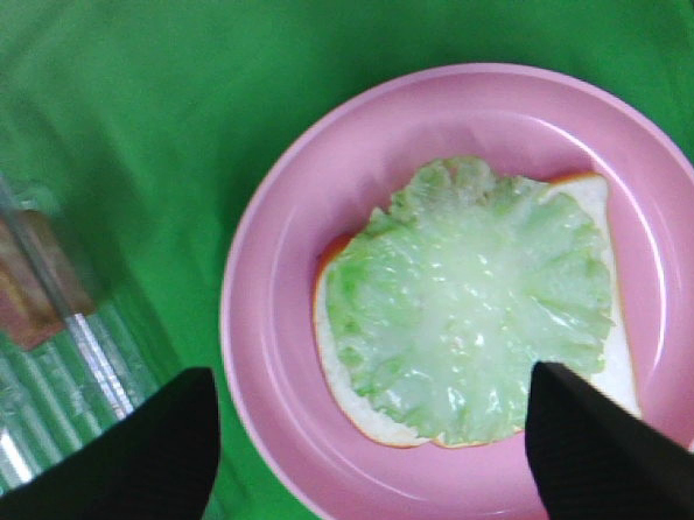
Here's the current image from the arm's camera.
how much sideways and how much vertical for the gripper to target the plate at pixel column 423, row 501
Reply in plain English. For the TCP to aim directly at the plate, the required in-plane correction is 1.0 inches to the right and 4.9 inches down.
Ignoring left-right and up-down, how far ahead of the fingers along the approach axis is the plate? Reply in plain English. Depth-wise, along the approach, the plate lies in front of the fingers by 4.0 inches.
